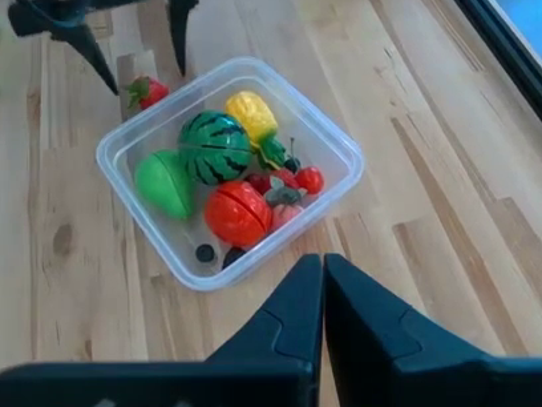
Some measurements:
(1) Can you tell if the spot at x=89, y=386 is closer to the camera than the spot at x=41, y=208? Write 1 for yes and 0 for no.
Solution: 1
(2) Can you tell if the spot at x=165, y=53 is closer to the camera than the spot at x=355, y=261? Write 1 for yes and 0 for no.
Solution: 0
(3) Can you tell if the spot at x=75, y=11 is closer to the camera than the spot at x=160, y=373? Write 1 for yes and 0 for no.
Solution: 0
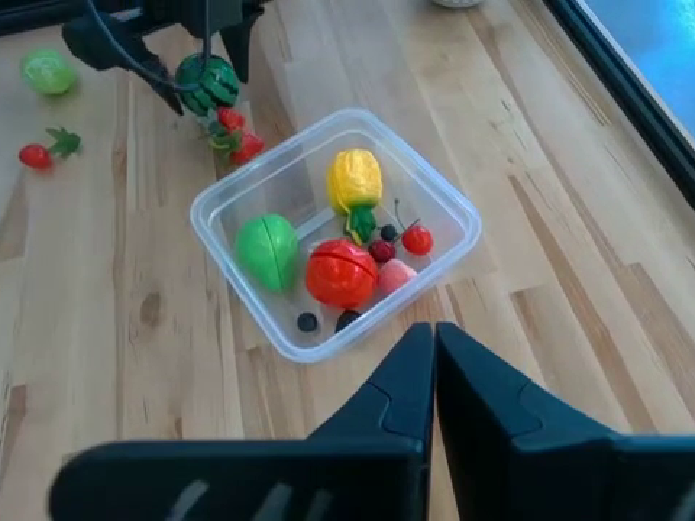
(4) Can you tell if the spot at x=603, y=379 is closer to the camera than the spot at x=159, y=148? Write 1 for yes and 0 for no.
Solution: 1
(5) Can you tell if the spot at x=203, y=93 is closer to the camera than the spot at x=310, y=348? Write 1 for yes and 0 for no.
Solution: 0
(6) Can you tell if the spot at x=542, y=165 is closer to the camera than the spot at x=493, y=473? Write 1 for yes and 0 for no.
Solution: 0
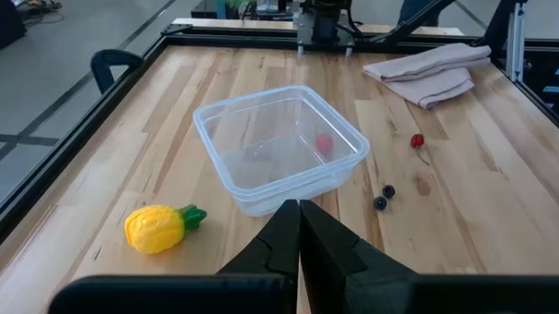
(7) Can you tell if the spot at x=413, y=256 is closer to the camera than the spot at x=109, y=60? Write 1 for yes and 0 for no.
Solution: 1
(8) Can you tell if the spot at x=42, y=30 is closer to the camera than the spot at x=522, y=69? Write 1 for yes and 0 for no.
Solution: 0
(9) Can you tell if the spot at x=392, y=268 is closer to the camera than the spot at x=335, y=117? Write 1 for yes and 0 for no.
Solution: 1
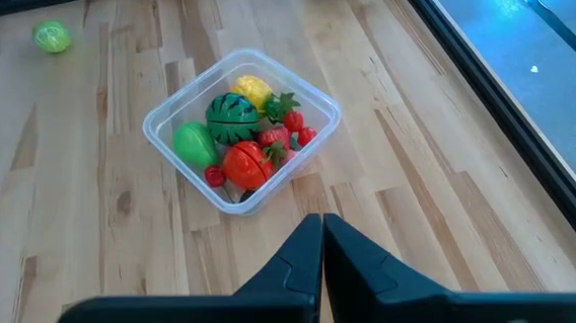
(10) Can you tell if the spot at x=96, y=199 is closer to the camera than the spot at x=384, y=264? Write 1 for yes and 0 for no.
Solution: 0
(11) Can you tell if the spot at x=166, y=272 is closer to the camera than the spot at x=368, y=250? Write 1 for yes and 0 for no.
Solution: 0
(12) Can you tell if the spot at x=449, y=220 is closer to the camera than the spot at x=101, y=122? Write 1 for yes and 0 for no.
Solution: 1
